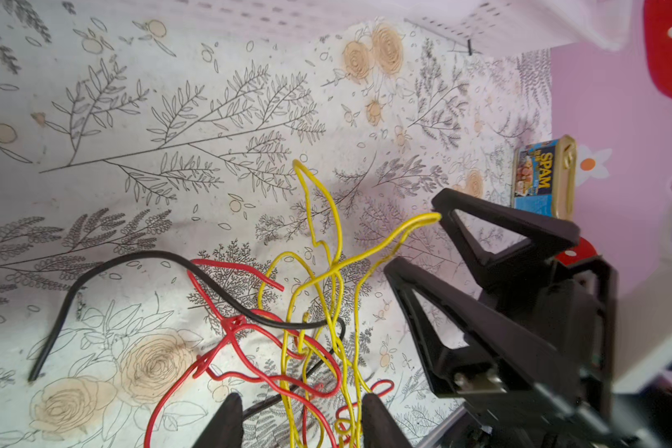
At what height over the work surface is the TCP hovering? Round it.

10 cm

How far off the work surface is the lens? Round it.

18 cm

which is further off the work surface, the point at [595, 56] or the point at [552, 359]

the point at [552, 359]

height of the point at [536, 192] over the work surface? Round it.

3 cm

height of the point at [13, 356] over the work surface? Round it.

0 cm

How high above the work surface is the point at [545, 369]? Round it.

13 cm

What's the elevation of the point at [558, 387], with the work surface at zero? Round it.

14 cm

